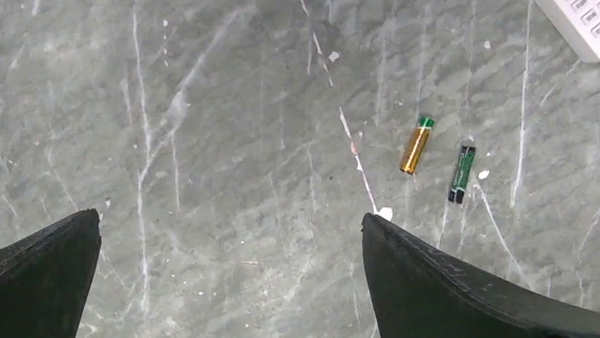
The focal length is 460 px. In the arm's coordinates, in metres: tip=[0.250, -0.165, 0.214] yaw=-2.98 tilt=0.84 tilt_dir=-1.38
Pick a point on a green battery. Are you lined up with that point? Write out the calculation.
Green battery: at (465, 154)
Going straight down, the gripper lands at: (247, 178)
Offset right in the image ≈ 0.159 m
Offset up in the image ≈ 0.021 m
Image right, in the arm's axes = (cos(yaw), sin(yaw)) = (cos(-2.98), sin(-2.98)) = (-0.987, -0.161)
Image up, in the arm's axes = (-sin(yaw), cos(yaw)) = (0.161, -0.987)
Move = offset right × image right + offset up × image up = 0.159 × (-0.987, -0.161) + 0.021 × (0.161, -0.987) = (-0.154, -0.046) m
Target = tip + move = (0.250, -0.165) + (-0.154, -0.046) = (0.096, -0.211) m
Distance to move = √((-0.154)² + (-0.046)²) = 0.161 m
Lined up (within 0.02 m)? 0.161 ≥ 0.02, so no
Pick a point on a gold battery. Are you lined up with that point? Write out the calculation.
Gold battery: at (425, 122)
Going straight down, the gripper lands at: (247, 178)
Offset right in the image ≈ 0.129 m
Offset up in the image ≈ 0.043 m
Image right, in the arm's axes = (cos(yaw), sin(yaw)) = (cos(-2.98), sin(-2.98)) = (-0.987, -0.161)
Image up, in the arm's axes = (-sin(yaw), cos(yaw)) = (0.161, -0.987)
Move = offset right × image right + offset up × image up = 0.129 × (-0.987, -0.161) + 0.043 × (0.161, -0.987) = (-0.120, -0.063) m
Target = tip + move = (0.250, -0.165) + (-0.120, -0.063) = (0.130, -0.228) m
Distance to move = √((-0.120)² + (-0.063)²) = 0.136 m
Lined up (within 0.02 m)? 0.136 ≥ 0.02, so no
